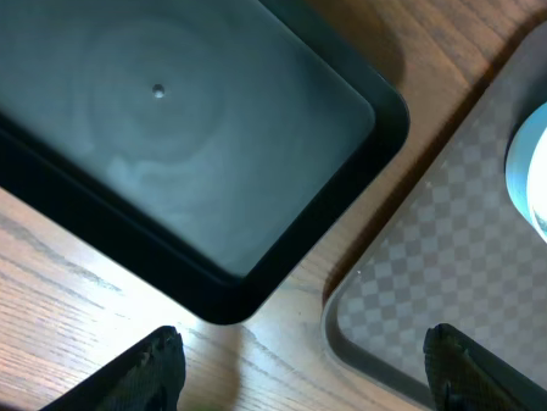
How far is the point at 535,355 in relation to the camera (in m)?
0.32

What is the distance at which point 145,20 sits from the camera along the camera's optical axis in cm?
24.9

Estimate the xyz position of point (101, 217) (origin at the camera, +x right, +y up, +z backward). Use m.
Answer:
(-0.115, -0.008, -0.273)

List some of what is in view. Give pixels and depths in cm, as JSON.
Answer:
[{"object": "black tray", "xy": [141, 146], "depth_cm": 27.0}]

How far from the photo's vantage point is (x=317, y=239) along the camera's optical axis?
24.8 cm

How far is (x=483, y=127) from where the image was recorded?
26.7 centimetres

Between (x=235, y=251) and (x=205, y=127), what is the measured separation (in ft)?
0.30

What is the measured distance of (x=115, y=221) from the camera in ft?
0.91

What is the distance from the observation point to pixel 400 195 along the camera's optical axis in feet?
0.93

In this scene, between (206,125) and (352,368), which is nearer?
(206,125)

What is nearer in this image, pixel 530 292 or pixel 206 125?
pixel 206 125

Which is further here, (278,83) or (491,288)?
(491,288)

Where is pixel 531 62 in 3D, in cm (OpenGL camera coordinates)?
(17.5, 9.7, -25.4)

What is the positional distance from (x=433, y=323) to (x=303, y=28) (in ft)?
0.79

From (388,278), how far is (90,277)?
221 mm

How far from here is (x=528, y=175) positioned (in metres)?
0.24

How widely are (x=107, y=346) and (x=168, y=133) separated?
6.82 inches

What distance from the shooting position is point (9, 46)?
9.95 inches
